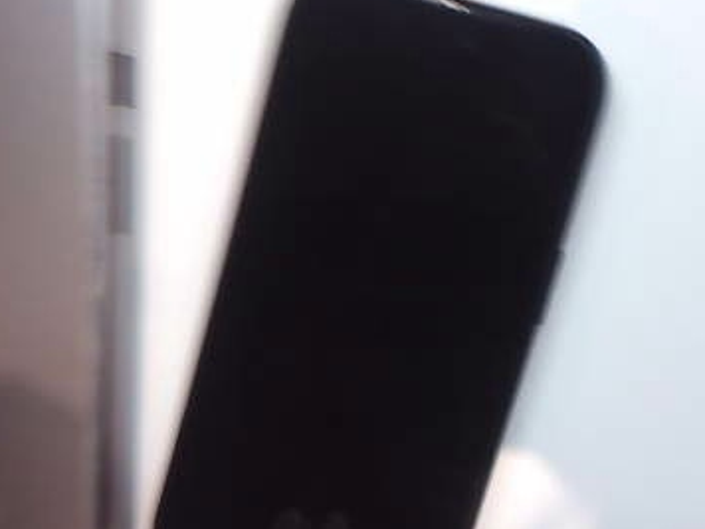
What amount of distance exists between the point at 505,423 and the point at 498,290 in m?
0.032

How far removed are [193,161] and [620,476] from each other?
137 mm

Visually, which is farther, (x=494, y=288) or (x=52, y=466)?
(x=52, y=466)

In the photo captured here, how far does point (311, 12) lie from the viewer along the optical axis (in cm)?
21.8

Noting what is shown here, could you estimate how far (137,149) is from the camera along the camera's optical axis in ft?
0.803

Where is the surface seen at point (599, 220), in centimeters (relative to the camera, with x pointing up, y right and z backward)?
(1.0, 5.8, -20.9)

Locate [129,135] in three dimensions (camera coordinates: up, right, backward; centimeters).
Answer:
(3.4, -5.8, -23.9)

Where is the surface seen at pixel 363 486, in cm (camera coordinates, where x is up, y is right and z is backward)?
(-5.5, 0.3, -22.7)

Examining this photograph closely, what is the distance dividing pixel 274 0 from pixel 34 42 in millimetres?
64

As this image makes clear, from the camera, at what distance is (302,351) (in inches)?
9.02

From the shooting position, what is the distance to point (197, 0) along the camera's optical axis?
24.2cm

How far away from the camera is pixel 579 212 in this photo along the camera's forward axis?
0.210 meters

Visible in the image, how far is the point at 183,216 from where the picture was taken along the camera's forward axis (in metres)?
0.251

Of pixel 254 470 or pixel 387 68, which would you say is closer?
pixel 387 68

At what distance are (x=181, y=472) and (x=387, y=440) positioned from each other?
0.060 m

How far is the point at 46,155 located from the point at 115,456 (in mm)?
82

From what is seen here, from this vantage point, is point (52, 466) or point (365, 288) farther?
point (52, 466)

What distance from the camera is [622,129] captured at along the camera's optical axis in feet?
0.669

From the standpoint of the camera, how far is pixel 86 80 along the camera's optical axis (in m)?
0.234

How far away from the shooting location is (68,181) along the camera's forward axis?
239 millimetres
